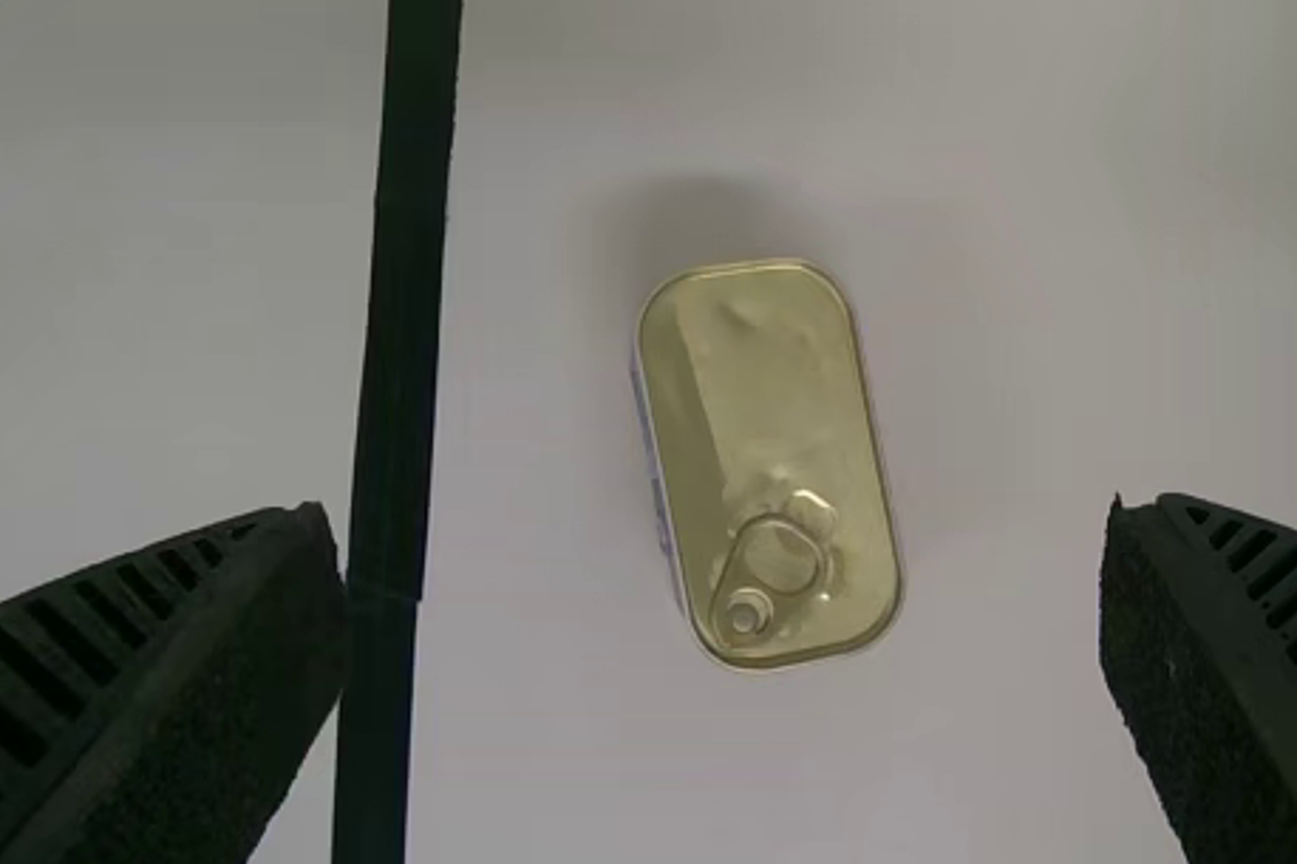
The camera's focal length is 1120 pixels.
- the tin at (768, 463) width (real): 5.6 cm.
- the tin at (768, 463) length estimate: 9.9 cm.
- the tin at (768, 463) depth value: 27.5 cm.
